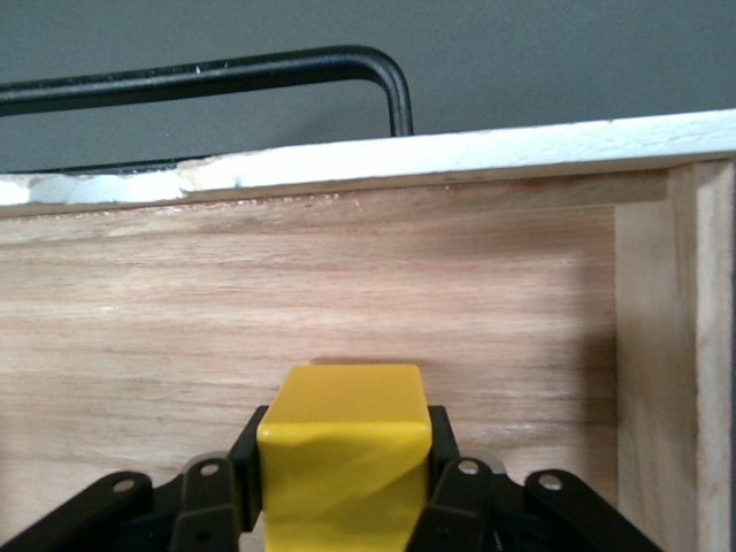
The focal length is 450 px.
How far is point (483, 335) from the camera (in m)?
0.17
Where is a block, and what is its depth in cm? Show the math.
Pixel: (344, 458)
Edge pixels: (259, 457), (430, 457)
Size in the image = 430 − 259 = 171 px
Real size ≈ 4.7 cm
Distance from the camera = focal length × real size / size in the image = 450 × 4.7 / 171 = 12.4 cm
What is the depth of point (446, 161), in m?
0.10
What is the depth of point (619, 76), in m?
0.25
